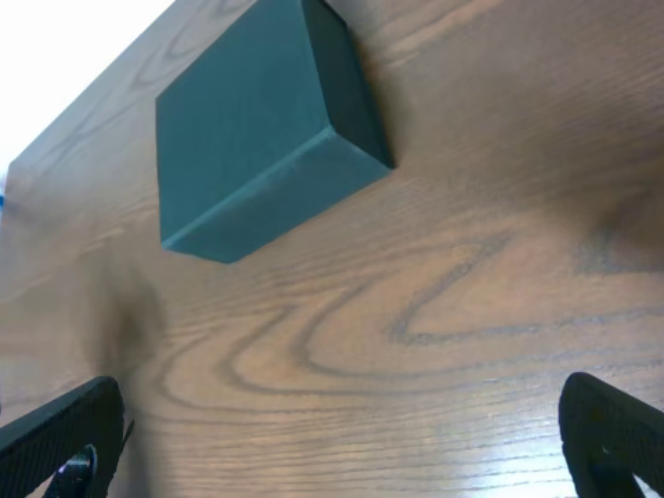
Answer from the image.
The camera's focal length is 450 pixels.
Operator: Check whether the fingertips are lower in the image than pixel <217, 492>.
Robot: No.
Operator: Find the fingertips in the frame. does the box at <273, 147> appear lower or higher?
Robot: Higher.
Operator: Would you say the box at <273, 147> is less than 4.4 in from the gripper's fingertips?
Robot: No.
